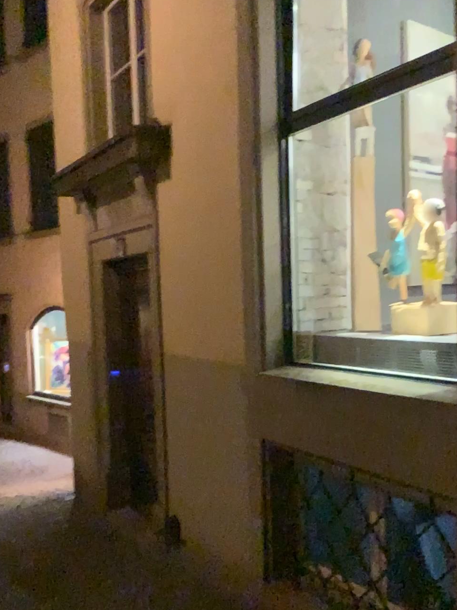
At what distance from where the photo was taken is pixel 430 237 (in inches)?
152

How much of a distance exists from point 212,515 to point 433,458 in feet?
7.21

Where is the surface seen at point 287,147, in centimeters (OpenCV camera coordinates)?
(34, -90, 443)

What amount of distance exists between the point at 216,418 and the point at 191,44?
232 centimetres

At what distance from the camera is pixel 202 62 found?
465 centimetres

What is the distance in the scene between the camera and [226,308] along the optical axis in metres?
4.67

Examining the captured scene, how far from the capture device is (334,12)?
4706 millimetres

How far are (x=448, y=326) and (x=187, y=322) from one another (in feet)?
5.87

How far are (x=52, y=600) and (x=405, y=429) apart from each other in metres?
2.57

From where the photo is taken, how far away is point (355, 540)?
3804 millimetres

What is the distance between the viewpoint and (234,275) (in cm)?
462

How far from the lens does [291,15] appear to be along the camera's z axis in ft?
14.2

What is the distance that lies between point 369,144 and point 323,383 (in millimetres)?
1595

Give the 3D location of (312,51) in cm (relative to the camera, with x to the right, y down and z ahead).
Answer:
(50, -152, 466)

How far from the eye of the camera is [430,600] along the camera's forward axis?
11.4ft

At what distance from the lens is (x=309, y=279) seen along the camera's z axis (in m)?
4.73

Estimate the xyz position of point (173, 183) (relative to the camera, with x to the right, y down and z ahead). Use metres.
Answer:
(-0.36, -0.79, 4.99)
